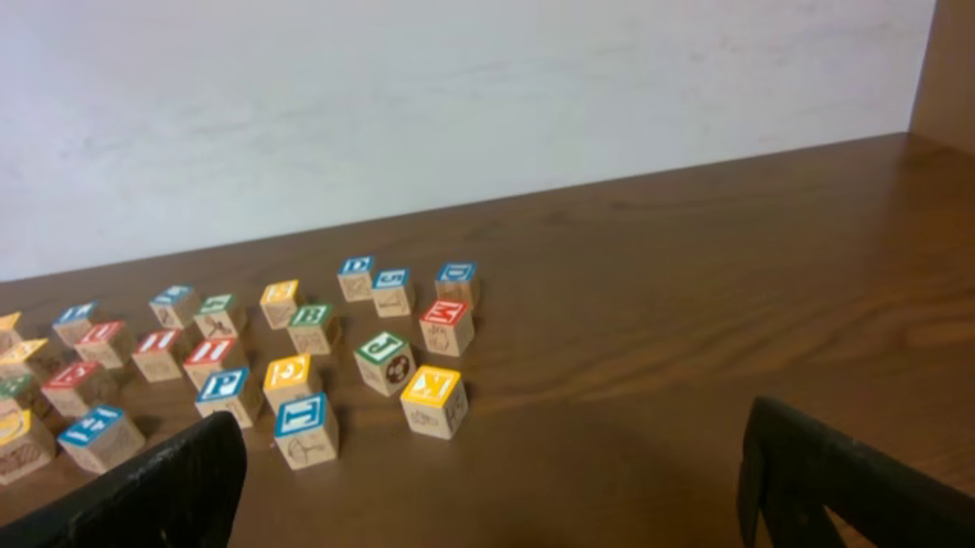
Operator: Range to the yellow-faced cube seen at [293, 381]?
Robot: It's about 332 millimeters away.
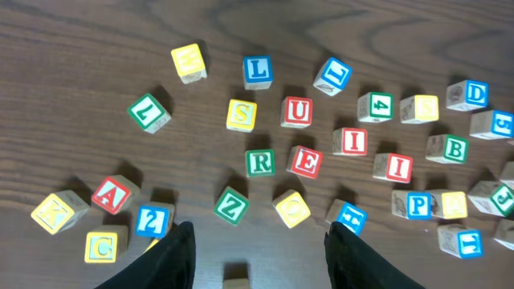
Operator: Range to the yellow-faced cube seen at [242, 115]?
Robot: It's about 286 millimeters away.
